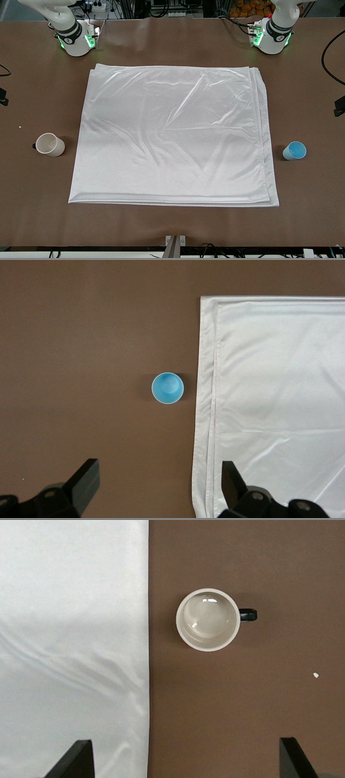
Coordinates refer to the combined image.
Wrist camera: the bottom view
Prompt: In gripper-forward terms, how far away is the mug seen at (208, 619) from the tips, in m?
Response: 0.389m

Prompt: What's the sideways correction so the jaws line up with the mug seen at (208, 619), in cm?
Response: right 1.5cm

